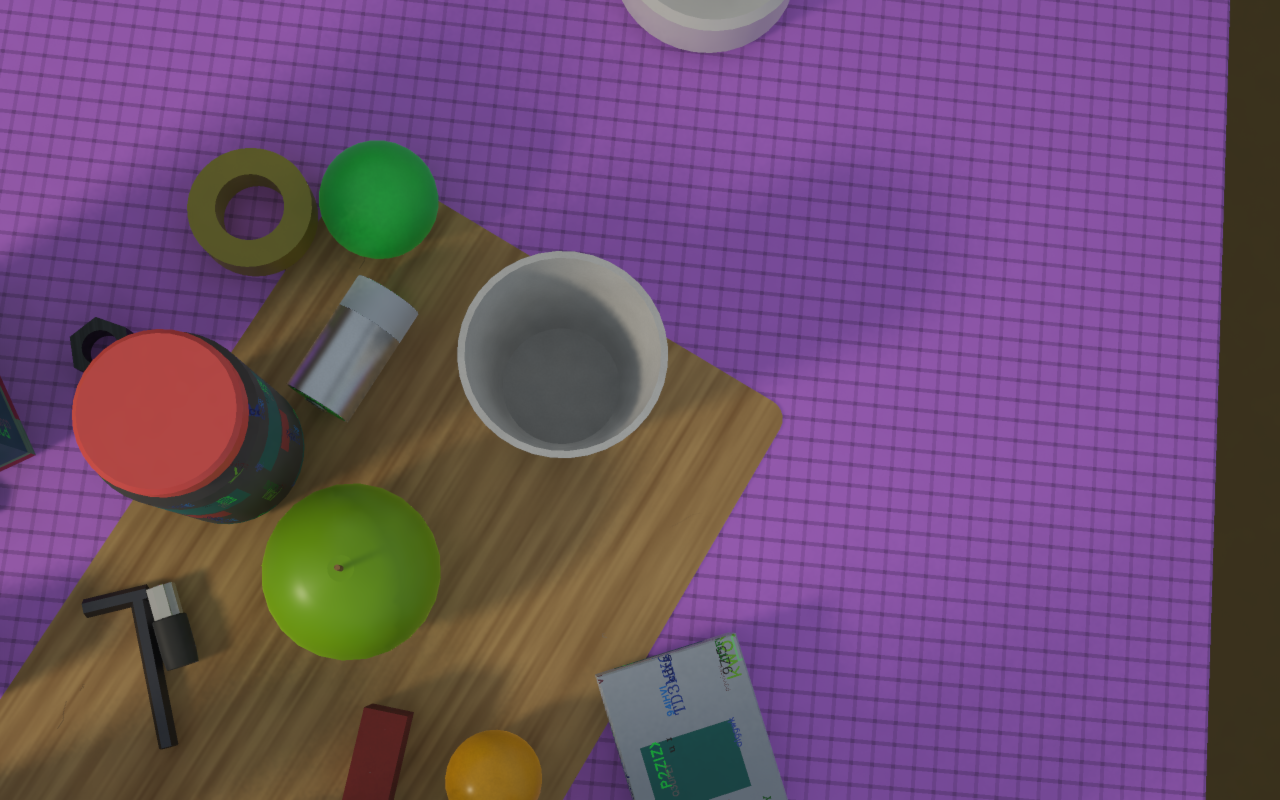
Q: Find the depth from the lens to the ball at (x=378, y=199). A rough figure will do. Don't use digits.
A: six hundred forty-three millimetres
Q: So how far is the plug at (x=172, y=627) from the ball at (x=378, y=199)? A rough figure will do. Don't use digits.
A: two hundred fourteen millimetres
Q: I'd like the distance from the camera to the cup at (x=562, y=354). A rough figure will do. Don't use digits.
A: six hundred eighty-eight millimetres
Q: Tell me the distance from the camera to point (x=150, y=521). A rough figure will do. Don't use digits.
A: six hundred sixty-eight millimetres
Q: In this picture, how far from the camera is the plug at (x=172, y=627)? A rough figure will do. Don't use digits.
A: six hundred forty-eight millimetres
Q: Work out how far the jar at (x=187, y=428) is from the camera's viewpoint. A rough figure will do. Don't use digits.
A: five hundred forty-five millimetres
